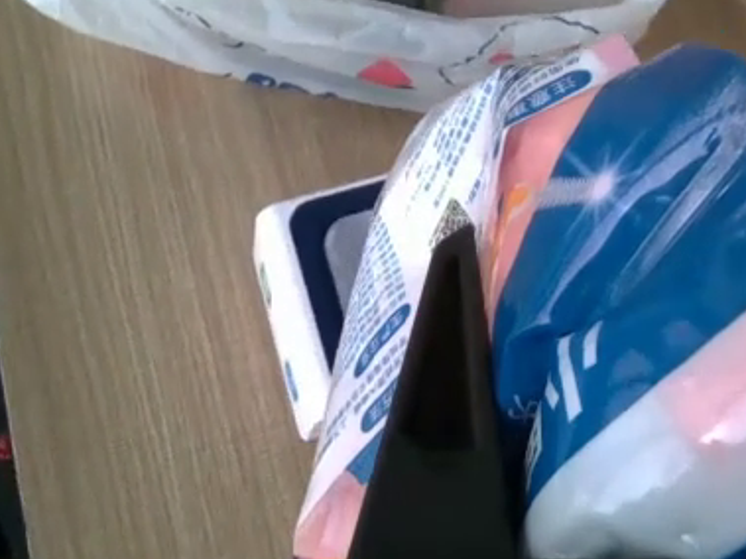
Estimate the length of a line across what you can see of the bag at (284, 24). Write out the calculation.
Actual size ~ 28.2 cm
Edge pixels: (67, 24), (646, 24)
Size in the image = 646 - 67 = 579 px
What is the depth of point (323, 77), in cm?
32.0
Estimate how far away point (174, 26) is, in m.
0.291
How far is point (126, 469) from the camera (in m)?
0.261
